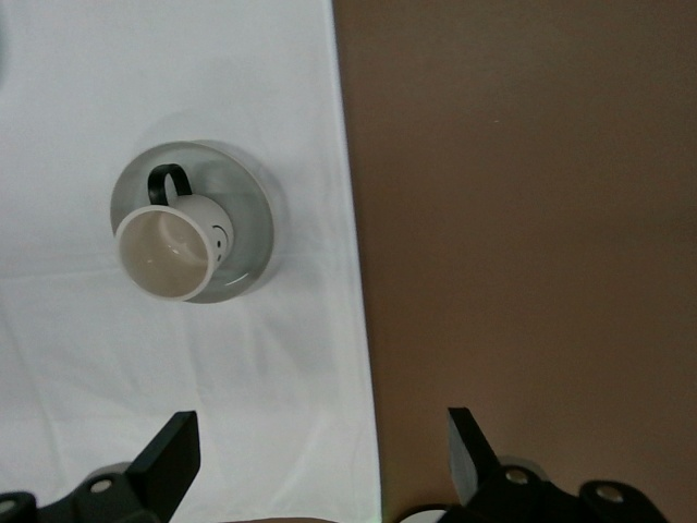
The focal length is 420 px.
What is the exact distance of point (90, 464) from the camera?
24.09 inches

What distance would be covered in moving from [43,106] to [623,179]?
62.0 cm

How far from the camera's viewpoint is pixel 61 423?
588 millimetres

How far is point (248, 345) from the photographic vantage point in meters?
0.532

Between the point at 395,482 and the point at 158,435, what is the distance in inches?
21.57

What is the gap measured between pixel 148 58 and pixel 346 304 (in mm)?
336

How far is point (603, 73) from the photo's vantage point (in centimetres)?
40.8

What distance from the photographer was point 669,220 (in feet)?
1.483

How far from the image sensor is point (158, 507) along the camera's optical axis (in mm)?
119

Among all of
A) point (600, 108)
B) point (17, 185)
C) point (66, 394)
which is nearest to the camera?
point (600, 108)

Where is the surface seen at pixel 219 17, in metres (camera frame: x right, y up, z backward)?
(-0.129, 0.240, -0.408)

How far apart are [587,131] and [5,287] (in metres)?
0.698

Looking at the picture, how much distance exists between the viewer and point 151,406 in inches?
22.51

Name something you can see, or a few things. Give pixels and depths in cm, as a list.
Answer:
- mug (170, 253): 47.5 cm
- gray plate (247, 216): 46.9 cm

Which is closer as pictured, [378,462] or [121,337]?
[121,337]

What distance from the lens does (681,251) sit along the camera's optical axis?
1.519 ft

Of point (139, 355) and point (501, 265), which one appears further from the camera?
point (139, 355)

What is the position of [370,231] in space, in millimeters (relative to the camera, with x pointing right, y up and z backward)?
(22, 36, -474)
